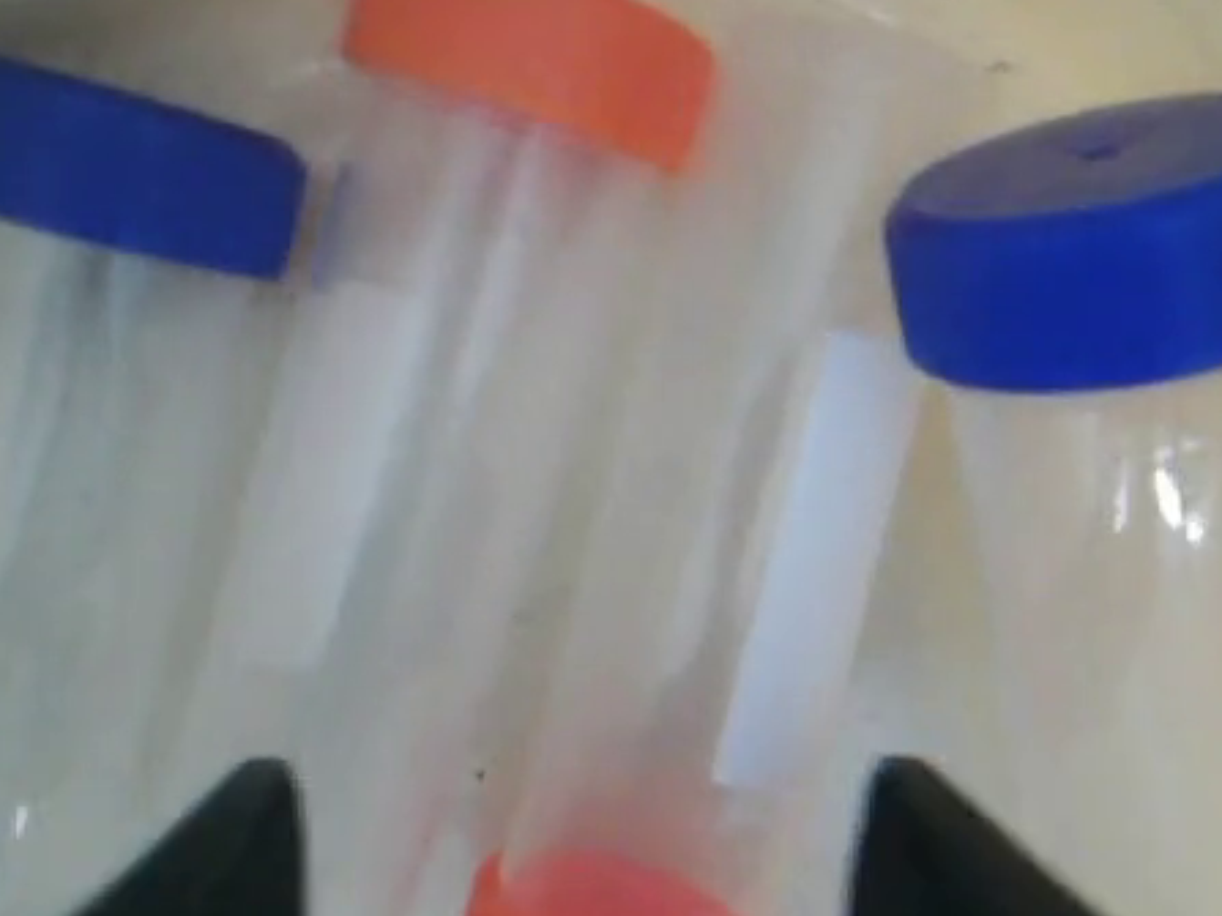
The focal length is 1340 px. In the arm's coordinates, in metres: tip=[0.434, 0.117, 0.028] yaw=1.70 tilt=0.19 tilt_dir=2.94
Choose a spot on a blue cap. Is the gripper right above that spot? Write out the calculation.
Blue cap: pixel (34, 146)
Where the gripper would land: (568, 753)
Gap right in the picture ~ -0.047 m
Gap up in the picture ~ 0.060 m
Picture right, in the arm's axes = (cos(yaw), sin(yaw)) = (cos(1.70), sin(1.70)) = (-0.129, 0.992)
Picture up, in the arm's axes = (-sin(yaw), cos(yaw)) = (-0.992, -0.129)
Move = gap right * picture right + gap up * picture up = -0.047 * (-0.129, 0.992) + 0.060 * (-0.992, -0.129) = (-0.053, -0.054) m
Target = tip + move = (0.434, 0.117) + (-0.053, -0.054) = (0.381, 0.063) m
Distance to move = sqrt((-0.053)**2 + (-0.054)**2) = 0.076 m
Lined up (within 0.02 m)? 0.076 >= 0.02, so no
